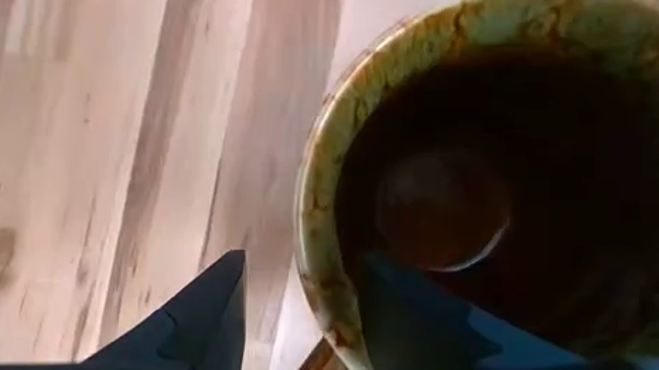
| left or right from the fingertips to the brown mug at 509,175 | Right |
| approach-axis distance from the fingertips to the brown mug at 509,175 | 0.073 m |
